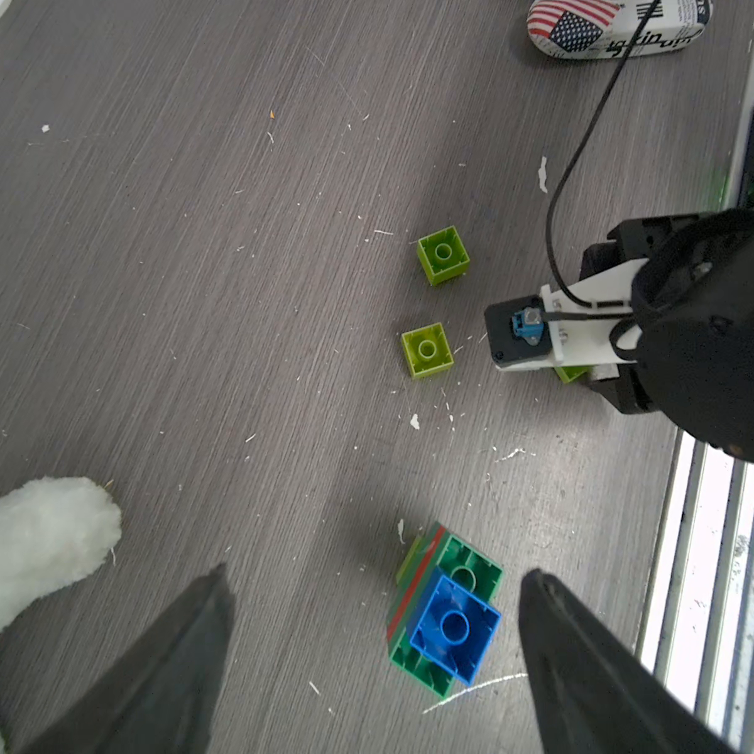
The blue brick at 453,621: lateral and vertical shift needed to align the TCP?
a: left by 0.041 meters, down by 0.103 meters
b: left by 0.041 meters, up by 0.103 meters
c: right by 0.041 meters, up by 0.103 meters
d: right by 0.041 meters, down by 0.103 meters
d
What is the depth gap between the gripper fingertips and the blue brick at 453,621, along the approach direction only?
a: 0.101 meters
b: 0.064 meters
b
